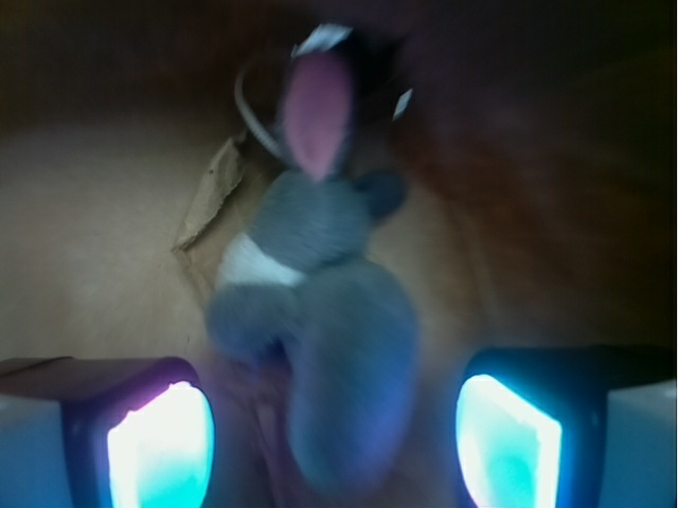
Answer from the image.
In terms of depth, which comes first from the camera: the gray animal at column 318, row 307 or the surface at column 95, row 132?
The gray animal at column 318, row 307
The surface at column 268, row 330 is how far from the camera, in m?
0.065 meters
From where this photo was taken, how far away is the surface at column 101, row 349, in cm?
8.8 centimeters
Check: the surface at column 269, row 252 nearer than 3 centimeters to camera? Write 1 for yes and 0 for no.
0
